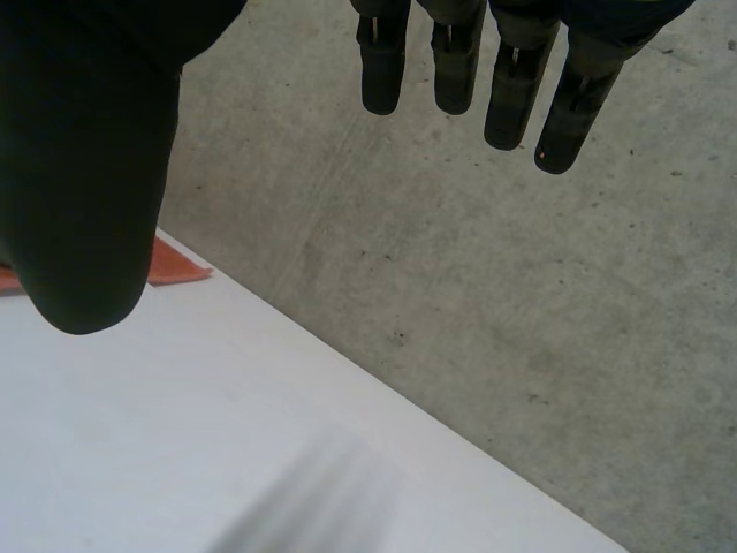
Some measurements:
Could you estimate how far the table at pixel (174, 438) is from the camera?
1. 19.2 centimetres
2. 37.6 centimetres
2.
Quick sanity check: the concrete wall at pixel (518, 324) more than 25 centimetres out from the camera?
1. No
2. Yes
2.
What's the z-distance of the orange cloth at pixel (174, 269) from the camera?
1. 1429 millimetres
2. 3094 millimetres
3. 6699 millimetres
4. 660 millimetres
4.
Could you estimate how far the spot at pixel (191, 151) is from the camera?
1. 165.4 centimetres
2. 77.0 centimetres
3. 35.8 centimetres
2.
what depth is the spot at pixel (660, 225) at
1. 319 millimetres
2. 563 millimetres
2.
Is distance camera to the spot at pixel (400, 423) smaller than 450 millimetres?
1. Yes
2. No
2.
